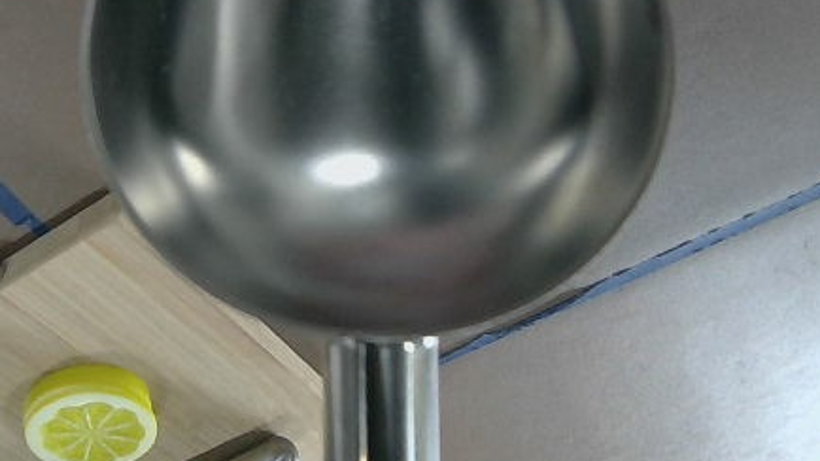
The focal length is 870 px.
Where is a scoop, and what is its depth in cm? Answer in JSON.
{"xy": [380, 63], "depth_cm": 9.6}
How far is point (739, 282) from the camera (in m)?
0.464
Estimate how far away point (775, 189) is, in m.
0.425
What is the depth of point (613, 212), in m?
0.109
